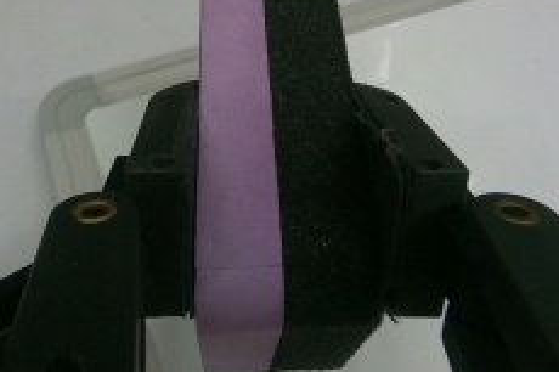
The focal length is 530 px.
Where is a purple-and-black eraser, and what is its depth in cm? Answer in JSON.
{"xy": [285, 268], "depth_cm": 7.3}
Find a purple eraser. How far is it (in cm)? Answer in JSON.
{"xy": [239, 261], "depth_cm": 7.3}
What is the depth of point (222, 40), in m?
0.094
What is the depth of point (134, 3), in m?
0.267
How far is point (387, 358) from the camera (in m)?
0.157
